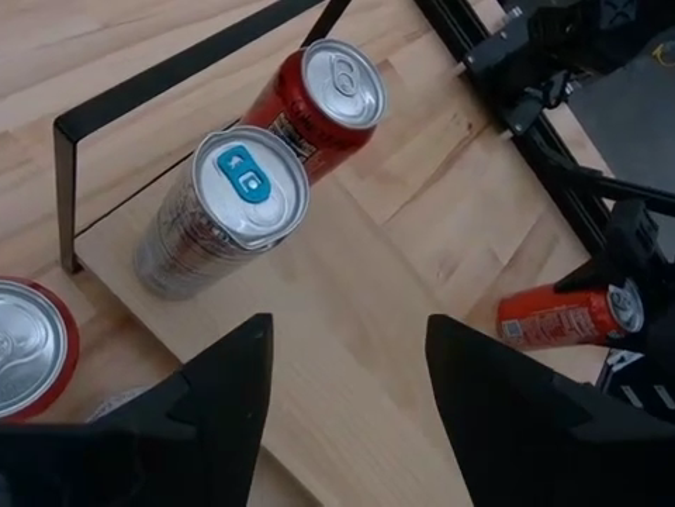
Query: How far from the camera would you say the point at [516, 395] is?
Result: 0.071 m.
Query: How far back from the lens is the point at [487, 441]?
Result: 0.080 m.
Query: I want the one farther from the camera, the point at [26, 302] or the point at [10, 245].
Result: The point at [10, 245].
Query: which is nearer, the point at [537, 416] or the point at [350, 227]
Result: The point at [537, 416].
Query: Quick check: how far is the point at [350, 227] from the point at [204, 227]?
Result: 0.213 m.
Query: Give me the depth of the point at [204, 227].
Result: 0.182 m.
